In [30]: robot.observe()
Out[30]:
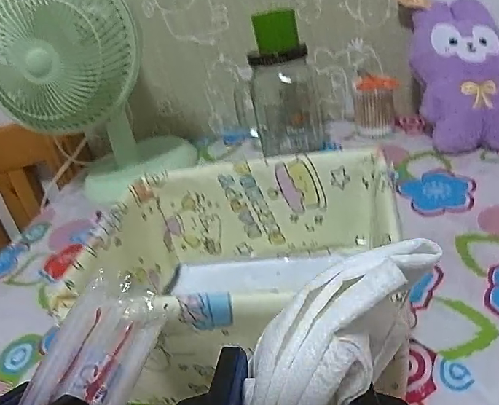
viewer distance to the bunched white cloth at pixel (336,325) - 9.6 cm
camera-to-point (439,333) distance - 27.0 cm
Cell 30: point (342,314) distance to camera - 9.7 cm
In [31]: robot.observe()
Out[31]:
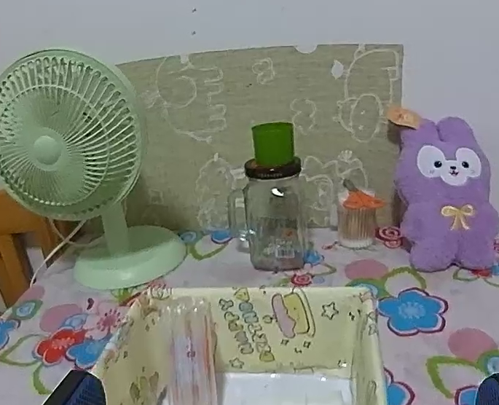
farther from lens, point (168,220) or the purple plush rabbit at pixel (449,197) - point (168,220)
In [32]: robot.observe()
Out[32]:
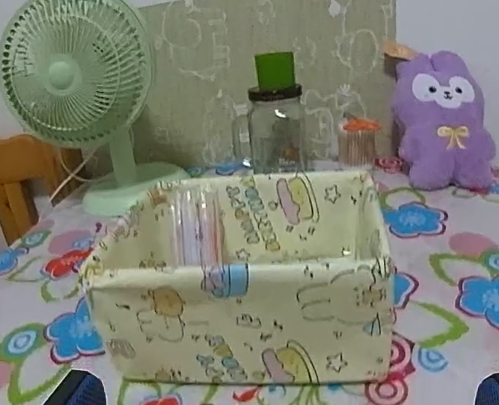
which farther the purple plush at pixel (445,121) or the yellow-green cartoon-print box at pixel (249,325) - the purple plush
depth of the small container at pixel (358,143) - 61.8 cm
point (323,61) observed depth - 66.3 cm
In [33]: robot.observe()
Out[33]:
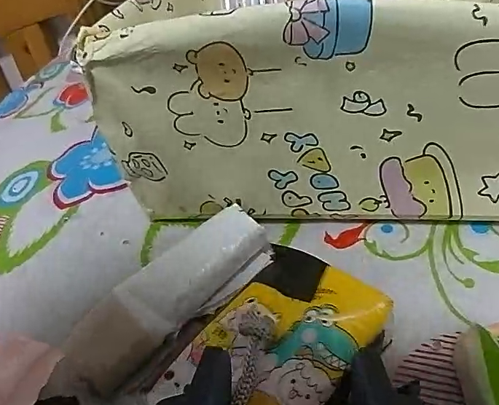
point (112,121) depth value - 17.2 cm
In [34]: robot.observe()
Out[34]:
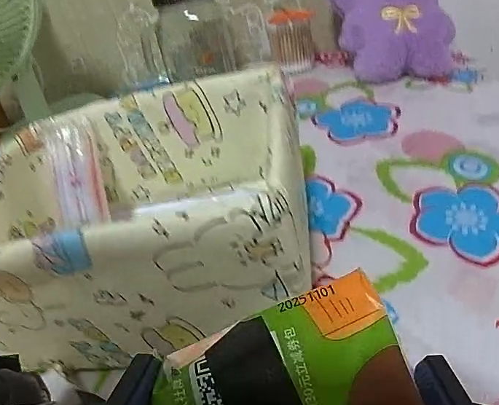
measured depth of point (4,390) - 10.8 cm
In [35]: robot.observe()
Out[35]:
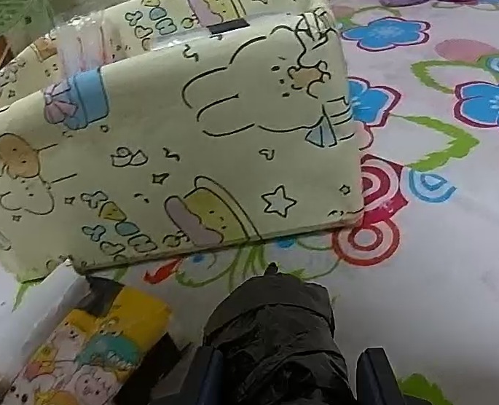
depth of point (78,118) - 15.8 cm
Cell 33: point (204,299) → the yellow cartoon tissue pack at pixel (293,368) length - 5.5 cm
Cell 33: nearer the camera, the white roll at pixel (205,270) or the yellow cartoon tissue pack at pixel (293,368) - the yellow cartoon tissue pack
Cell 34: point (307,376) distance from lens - 9.9 cm
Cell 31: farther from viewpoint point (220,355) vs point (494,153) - point (494,153)
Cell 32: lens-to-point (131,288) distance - 25.8 cm
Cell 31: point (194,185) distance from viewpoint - 71.1 cm
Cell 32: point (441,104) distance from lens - 55.2 cm
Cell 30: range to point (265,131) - 53.6 cm
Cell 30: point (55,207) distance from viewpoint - 60.4 cm
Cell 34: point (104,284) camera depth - 18.5 cm
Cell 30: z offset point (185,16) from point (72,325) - 46.1 cm
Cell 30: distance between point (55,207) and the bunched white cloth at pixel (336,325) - 59.0 cm
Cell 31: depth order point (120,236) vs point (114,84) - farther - point (120,236)
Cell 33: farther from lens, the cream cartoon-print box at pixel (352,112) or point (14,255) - point (14,255)
